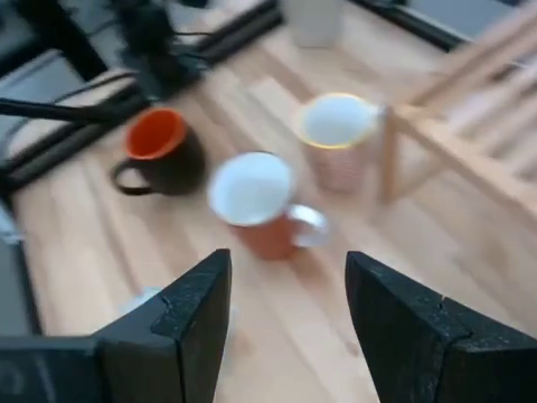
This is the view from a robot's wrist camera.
> Viewing this photo on a small screen that starts at the top and scrolls down, which of the red-orange patterned cream mug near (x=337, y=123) or the handle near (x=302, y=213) comes into view last?
The handle.
> Relative to the gripper in the camera image, which side does the red-orange patterned cream mug leave unoccupied, left or right?
Left.
